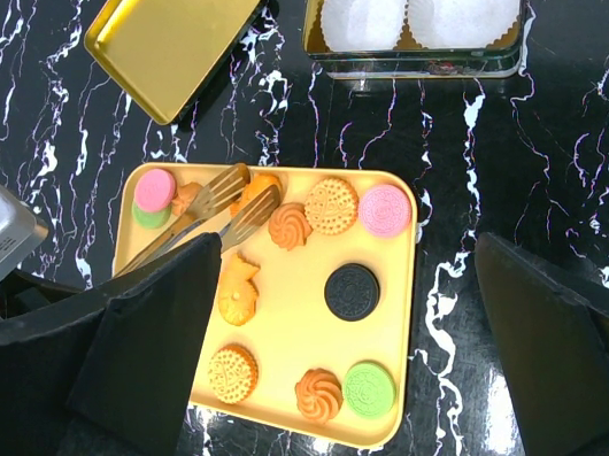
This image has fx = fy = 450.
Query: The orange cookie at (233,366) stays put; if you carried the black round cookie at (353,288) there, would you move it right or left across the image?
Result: left
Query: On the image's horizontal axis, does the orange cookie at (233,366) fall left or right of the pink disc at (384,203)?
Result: left
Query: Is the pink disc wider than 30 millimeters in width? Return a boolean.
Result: True
